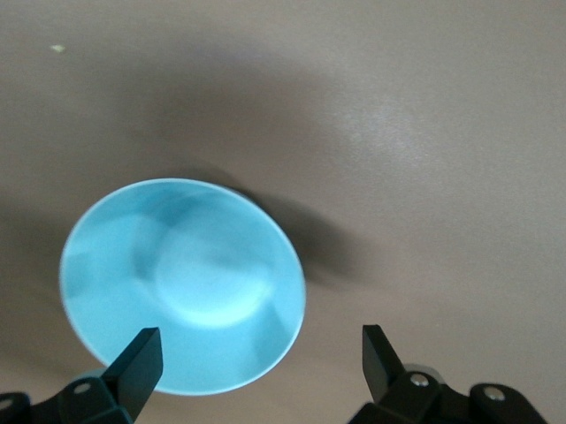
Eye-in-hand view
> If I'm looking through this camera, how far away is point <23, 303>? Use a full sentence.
Along the camera's viewing axis, point <23, 303> is 224 mm out.
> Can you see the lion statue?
no
